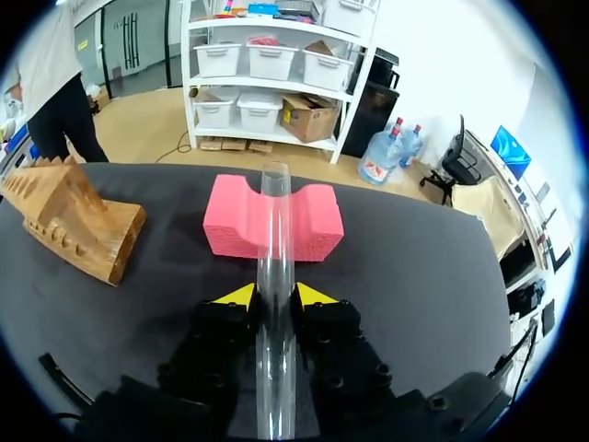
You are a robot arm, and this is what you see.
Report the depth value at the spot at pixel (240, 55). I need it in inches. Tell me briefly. Looking through the camera, the spot at pixel (240, 55) is about 36.8 inches away.
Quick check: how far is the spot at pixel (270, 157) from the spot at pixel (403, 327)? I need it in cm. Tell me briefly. From the spot at pixel (270, 157) to the spot at pixel (403, 327) it is 141.5 centimeters.
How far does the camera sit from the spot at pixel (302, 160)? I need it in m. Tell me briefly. Measured from the camera, the spot at pixel (302, 160) is 1.446 meters away.
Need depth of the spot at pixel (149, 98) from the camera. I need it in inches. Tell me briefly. The distance between the lens and the spot at pixel (149, 98) is 82.4 inches.
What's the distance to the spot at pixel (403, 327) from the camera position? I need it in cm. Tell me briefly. The spot at pixel (403, 327) lies at roughly 11.2 centimeters from the camera.
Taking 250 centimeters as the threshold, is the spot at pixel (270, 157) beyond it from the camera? no
